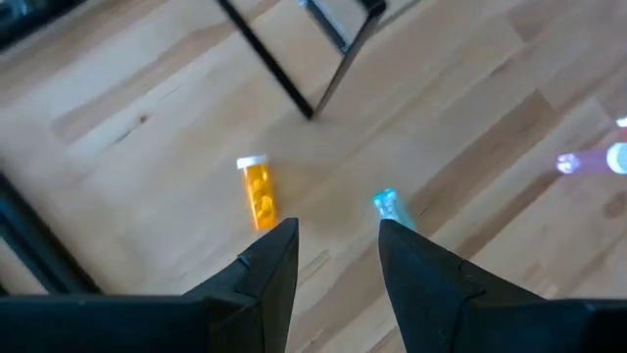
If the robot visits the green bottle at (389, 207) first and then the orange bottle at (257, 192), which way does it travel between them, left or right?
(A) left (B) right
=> (A) left
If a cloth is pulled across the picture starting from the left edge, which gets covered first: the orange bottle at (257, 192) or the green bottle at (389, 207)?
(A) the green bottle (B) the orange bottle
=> (B) the orange bottle
